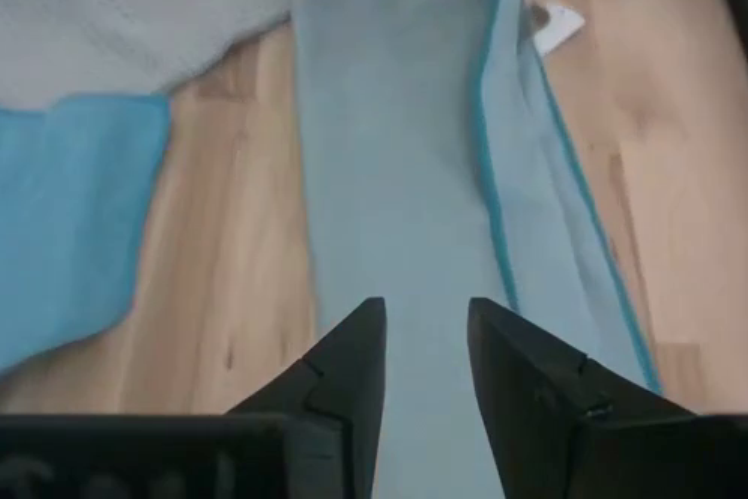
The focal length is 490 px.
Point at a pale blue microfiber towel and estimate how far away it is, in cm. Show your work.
Position in the image: (454, 220)
Edge pixels: (312, 263), (580, 174)
Span in the image = sqrt((580 - 312)**2 + (263 - 174)**2) = 282 px
Actual span ~ 16.2 cm
Depth = focal length * actual span / span in the image = 490 * 16.2 / 282 = 28.1 cm
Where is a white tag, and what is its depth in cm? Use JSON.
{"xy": [567, 20], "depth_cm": 33.0}
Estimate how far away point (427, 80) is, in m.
0.31
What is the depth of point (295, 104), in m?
0.30
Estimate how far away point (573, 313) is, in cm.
25.0
